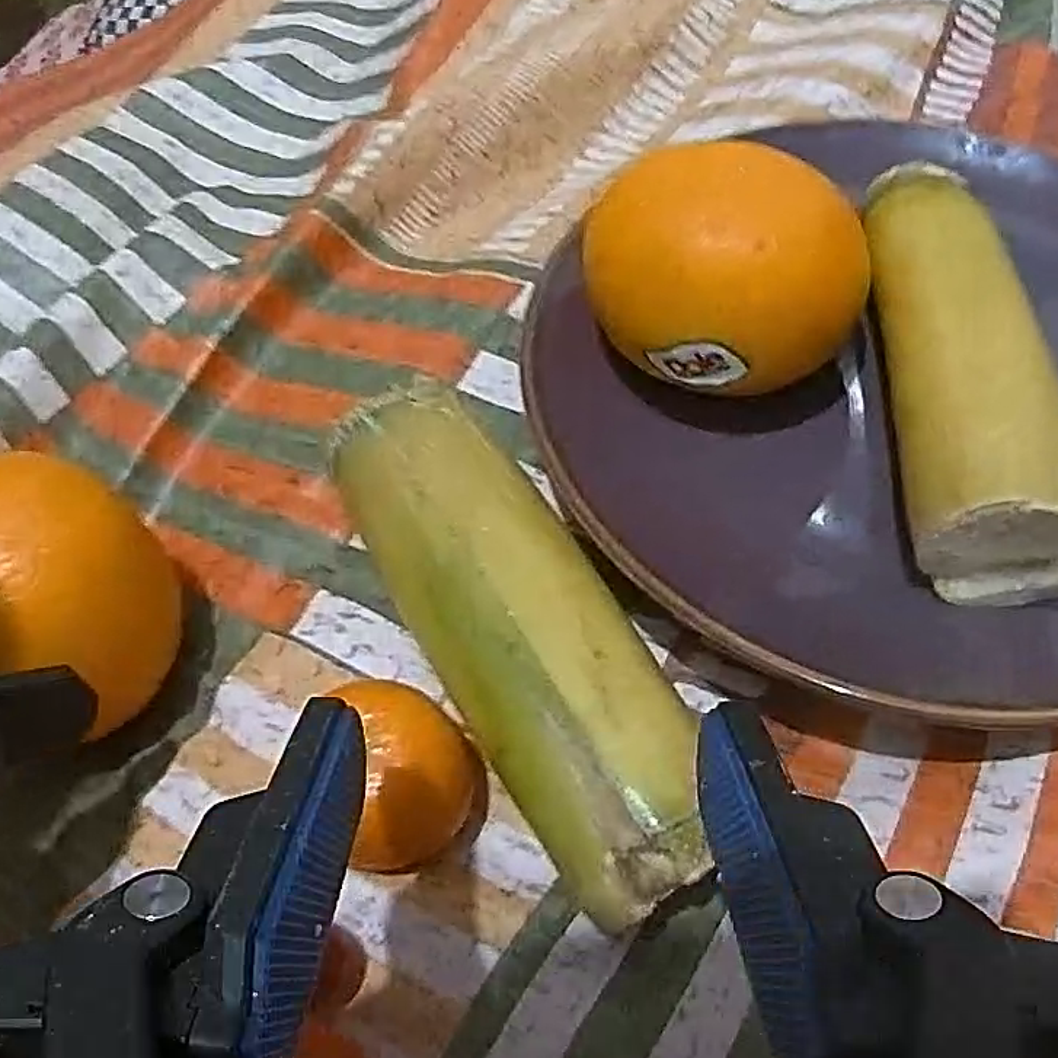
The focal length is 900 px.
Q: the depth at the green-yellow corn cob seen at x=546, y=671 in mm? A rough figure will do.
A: 144 mm.
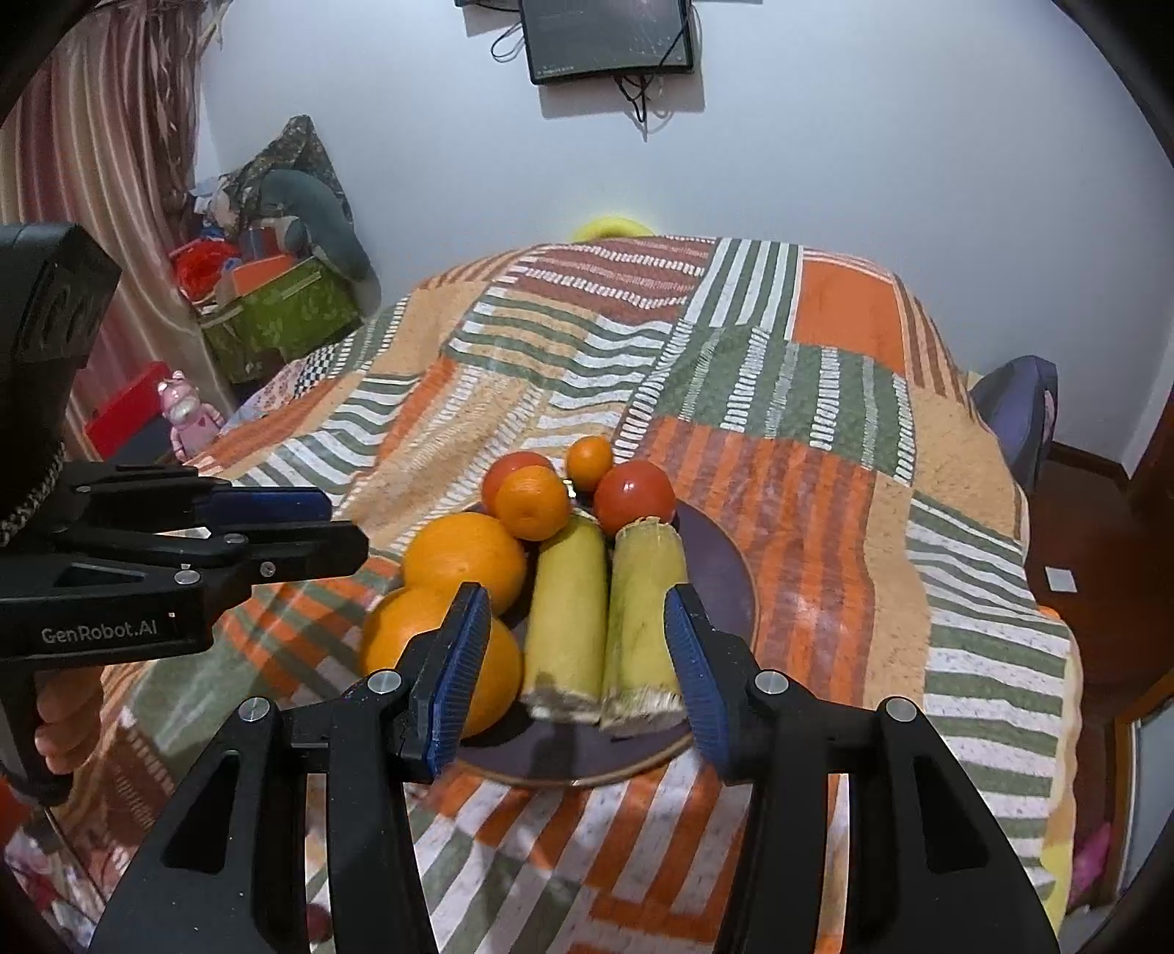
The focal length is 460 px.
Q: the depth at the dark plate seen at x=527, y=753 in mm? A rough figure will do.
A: 163 mm.
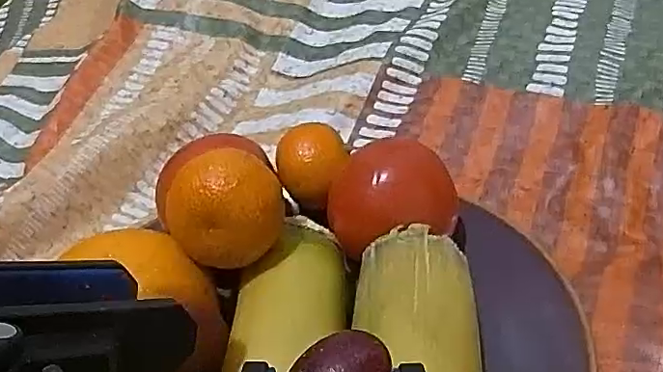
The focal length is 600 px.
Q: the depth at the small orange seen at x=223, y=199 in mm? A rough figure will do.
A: 175 mm.
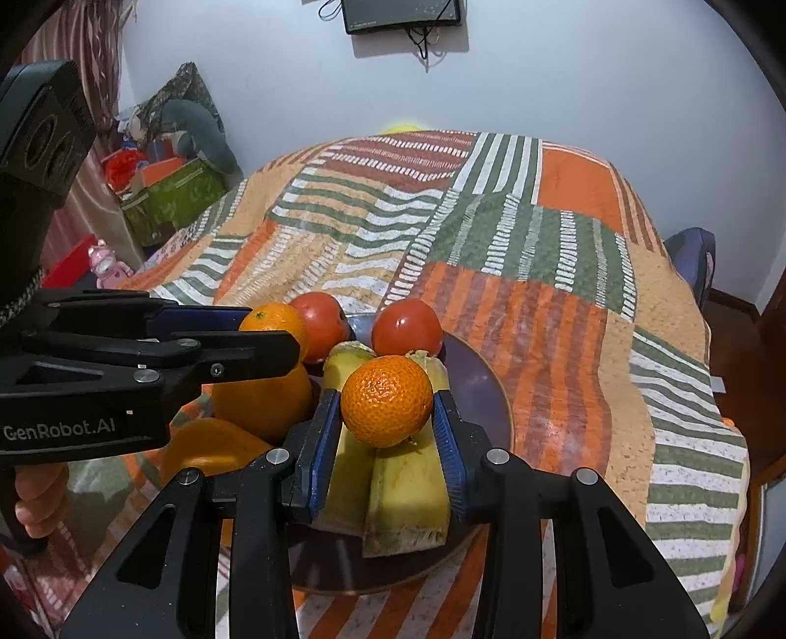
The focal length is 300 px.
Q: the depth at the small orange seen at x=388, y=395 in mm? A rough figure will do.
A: 104 mm.
